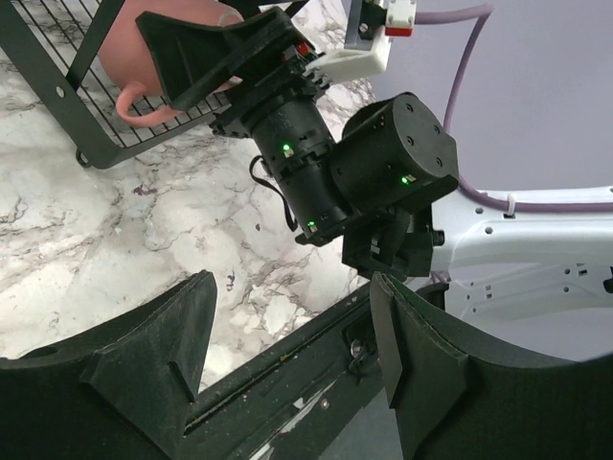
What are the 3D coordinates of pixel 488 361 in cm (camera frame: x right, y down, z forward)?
(2.9, 2.1, 6.1)

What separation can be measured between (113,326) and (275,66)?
8.56 inches

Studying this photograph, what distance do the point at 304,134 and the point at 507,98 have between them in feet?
1.945

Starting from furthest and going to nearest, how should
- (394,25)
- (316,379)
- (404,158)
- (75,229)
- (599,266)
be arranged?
(316,379) → (599,266) → (75,229) → (394,25) → (404,158)

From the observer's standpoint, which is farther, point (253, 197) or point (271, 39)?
point (253, 197)

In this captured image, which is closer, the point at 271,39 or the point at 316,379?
the point at 271,39

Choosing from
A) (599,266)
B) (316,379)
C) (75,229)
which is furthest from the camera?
(316,379)

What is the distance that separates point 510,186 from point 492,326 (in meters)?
0.371

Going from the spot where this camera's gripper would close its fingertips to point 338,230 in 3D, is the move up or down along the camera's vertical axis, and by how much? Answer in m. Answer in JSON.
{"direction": "up", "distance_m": 0.022}

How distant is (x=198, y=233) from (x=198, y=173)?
0.234 feet

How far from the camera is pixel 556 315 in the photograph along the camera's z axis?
708 millimetres

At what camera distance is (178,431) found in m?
0.106

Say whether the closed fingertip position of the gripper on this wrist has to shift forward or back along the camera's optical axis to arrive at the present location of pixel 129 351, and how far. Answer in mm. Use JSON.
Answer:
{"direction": "back", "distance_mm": 72}

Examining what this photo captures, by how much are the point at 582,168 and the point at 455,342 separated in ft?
2.415

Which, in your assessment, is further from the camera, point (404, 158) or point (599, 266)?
point (599, 266)

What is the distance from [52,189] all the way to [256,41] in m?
0.221

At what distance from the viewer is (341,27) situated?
30.84 inches

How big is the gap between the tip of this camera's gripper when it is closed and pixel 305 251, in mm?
383

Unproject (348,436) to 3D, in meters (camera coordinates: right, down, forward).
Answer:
(0.052, 0.272, 0.502)

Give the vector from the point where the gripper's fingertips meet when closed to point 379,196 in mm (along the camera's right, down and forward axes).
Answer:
(52, -43, 96)

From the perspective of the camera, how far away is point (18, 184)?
0.301 m

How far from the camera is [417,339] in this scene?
8.9 centimetres

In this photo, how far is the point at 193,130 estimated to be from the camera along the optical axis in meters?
0.442

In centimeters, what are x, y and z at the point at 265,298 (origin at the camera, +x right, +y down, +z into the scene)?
(-5.4, 7.8, 46.0)

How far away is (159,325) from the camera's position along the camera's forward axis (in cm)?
9.3

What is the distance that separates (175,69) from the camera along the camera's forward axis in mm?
260

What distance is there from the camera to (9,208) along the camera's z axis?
0.292m
